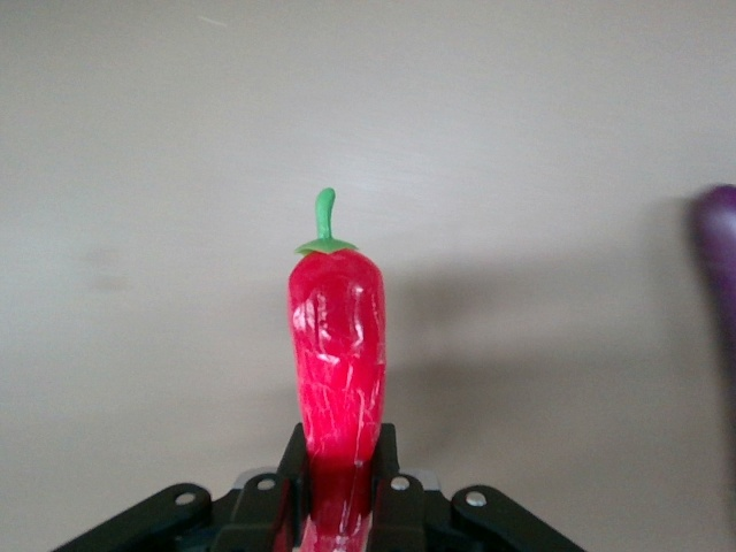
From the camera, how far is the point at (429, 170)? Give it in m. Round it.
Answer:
0.26 meters
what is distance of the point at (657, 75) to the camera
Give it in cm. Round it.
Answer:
24 centimeters
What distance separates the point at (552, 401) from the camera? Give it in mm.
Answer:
269 millimeters
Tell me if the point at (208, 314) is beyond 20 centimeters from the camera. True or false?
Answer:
true
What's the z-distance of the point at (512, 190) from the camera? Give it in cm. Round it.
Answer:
26 centimeters
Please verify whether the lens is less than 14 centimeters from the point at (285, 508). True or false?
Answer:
true
